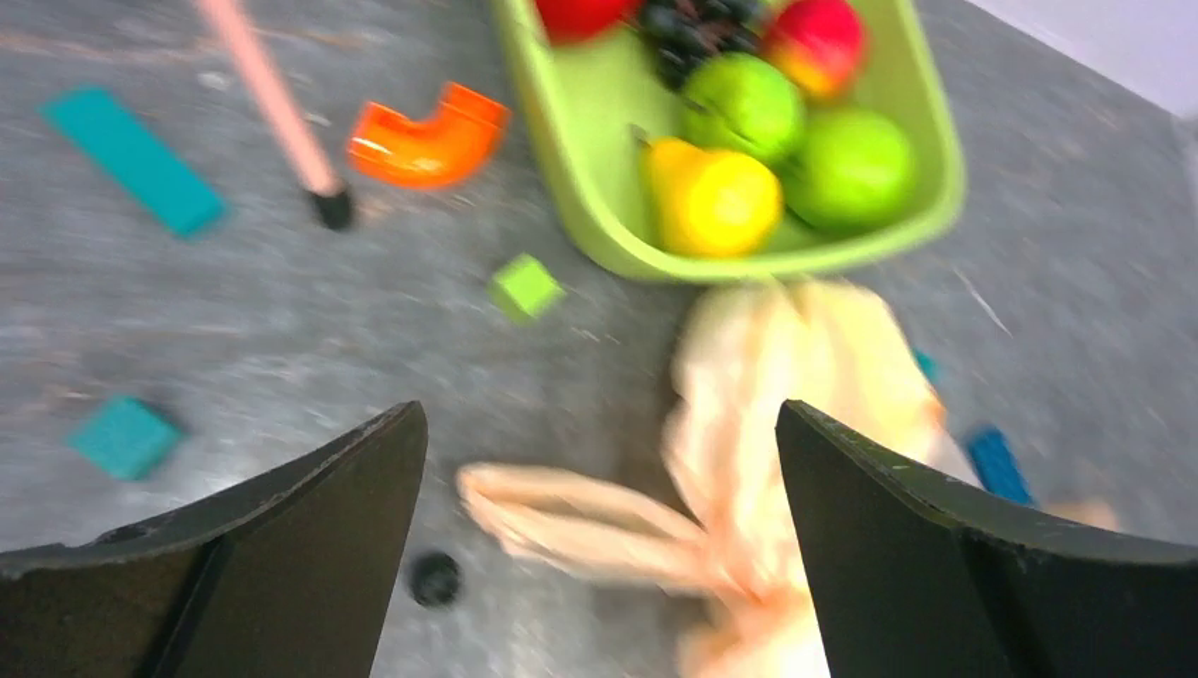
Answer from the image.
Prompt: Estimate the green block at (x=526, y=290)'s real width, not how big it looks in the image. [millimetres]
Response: Somewhere near 30 mm.

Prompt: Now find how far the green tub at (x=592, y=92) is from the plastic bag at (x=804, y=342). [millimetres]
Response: Roughly 204 mm in a straight line.

